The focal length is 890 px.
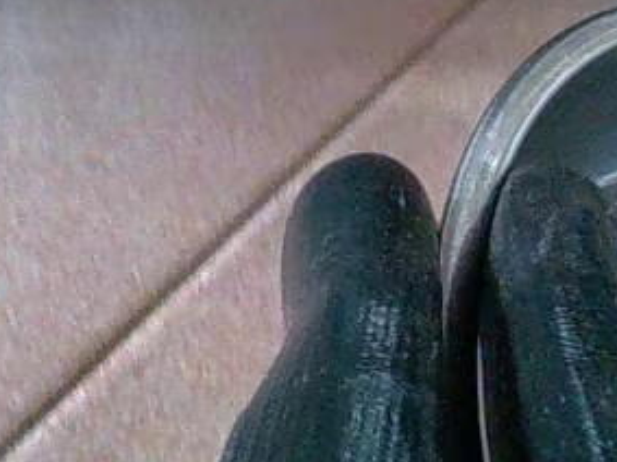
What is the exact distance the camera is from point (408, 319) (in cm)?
7.0

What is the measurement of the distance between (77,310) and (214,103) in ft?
0.161

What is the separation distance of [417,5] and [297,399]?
5.88 inches

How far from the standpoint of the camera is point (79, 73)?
0.161m

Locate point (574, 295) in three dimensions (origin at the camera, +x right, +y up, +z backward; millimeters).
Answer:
(22, -5, -71)

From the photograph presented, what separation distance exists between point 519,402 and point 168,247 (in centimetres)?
9.0

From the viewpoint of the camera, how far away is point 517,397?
0.067 metres

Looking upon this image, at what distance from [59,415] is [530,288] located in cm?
7.8

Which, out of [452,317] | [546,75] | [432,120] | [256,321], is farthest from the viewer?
[432,120]

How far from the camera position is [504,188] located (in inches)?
3.69

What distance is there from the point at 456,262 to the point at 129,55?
0.095 meters

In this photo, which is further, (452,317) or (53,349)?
(53,349)

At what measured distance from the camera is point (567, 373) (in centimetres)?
6.4

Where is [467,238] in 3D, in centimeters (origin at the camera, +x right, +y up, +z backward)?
(1.8, -0.1, -9.6)

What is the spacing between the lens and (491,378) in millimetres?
76

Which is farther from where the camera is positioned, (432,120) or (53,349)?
(432,120)

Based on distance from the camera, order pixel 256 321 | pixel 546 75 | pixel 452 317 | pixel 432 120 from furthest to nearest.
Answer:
pixel 432 120
pixel 256 321
pixel 546 75
pixel 452 317

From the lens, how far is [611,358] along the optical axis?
0.211ft

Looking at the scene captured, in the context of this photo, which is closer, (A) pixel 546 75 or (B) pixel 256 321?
(A) pixel 546 75

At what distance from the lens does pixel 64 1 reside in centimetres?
16.9

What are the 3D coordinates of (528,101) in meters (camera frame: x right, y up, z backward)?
(0.029, 0.017, -0.113)

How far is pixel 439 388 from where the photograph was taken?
0.066m

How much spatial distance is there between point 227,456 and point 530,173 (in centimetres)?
4.6
